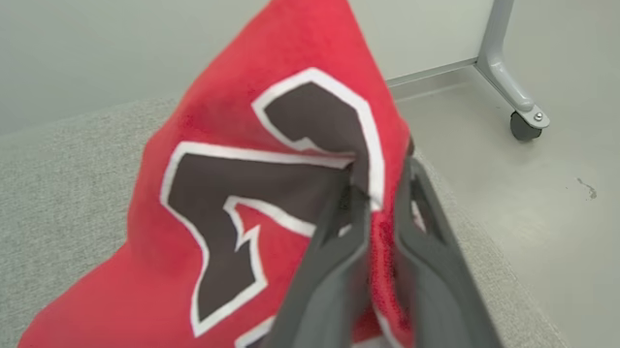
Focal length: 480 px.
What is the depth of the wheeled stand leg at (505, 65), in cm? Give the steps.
Physical span ≈ 26.3 cm
Opposite edges: (492, 7), (523, 140)
Apparent span = √((523 - 492)² + (140 - 7)²) = 137 px
Distance = focal length × physical span / apparent span = 480 × 26.3 / 137 = 92.1 cm
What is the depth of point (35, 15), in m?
0.545
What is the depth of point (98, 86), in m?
0.636
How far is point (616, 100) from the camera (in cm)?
103.5
